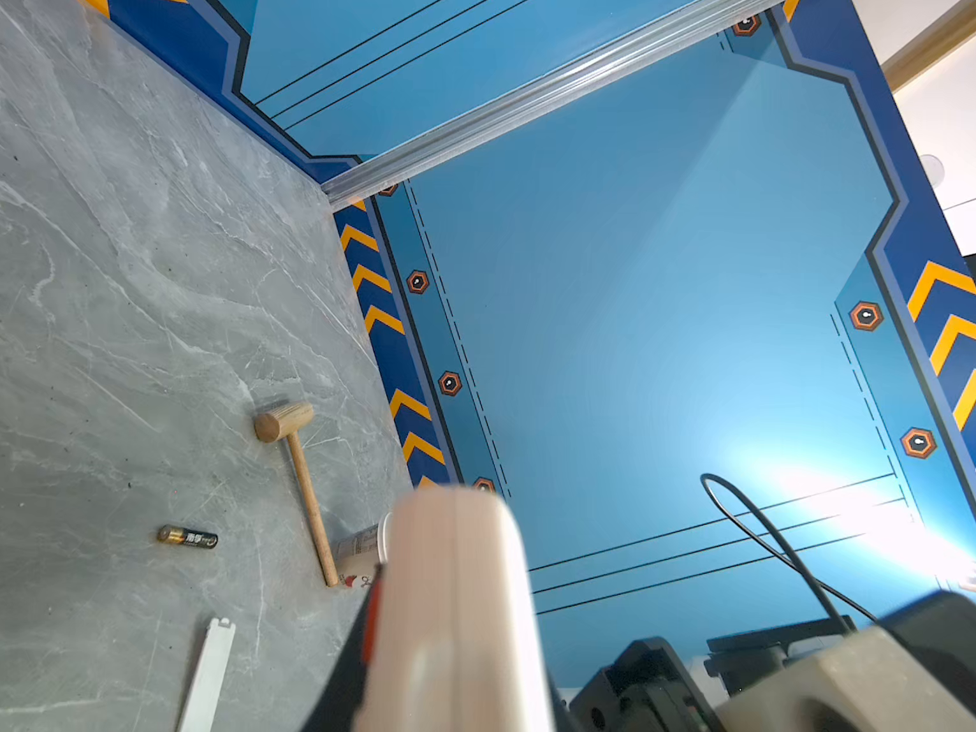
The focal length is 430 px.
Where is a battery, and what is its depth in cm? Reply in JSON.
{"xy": [171, 534], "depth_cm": 28.7}
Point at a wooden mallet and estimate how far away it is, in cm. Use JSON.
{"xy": [277, 424], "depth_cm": 40.6}
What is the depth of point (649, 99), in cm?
76.3
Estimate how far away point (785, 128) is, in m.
0.717
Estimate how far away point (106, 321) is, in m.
0.301
